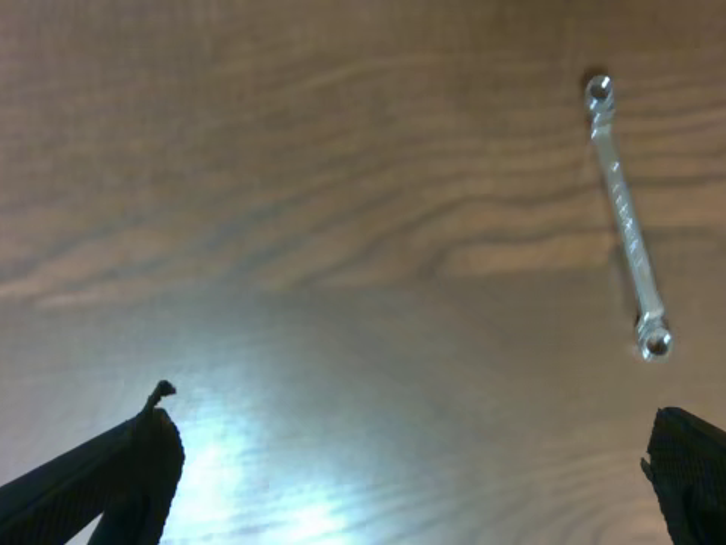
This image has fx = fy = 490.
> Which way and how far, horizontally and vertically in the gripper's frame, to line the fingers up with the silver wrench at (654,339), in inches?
Right: 5.7 in, down: 3.4 in
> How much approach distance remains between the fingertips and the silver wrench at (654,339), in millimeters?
176 mm
